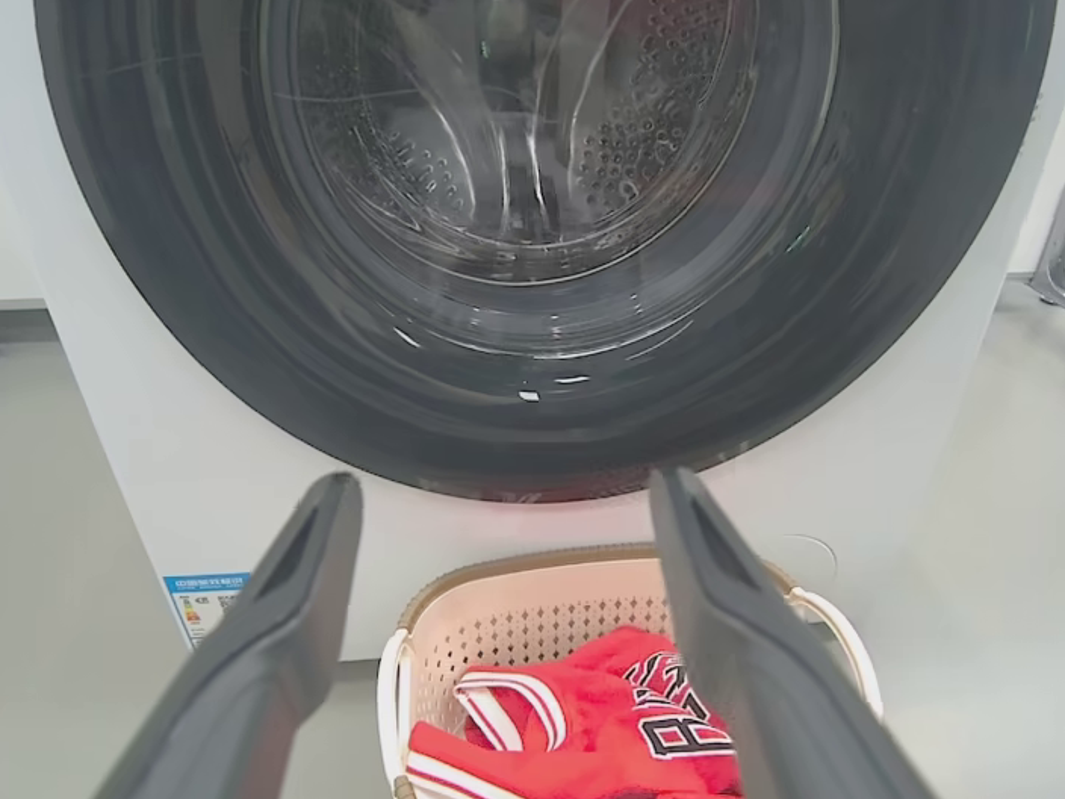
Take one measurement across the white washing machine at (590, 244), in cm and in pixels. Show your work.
True size ≈ 54.9 cm
Edges: (31, 244), (1009, 244)
Apparent size = 1009 - 31 = 978 px
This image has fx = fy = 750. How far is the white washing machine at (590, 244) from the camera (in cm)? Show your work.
Distance from the camera = focal length × true size / apparent size = 750 × 54.9 / 978 = 42.1 cm
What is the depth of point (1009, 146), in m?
0.355
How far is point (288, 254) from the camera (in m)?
0.408
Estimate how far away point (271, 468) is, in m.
0.482
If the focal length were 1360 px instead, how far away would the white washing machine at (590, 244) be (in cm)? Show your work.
Distance from the camera = focal length × true size / apparent size = 1360 × 54.9 / 978 = 76.3 cm
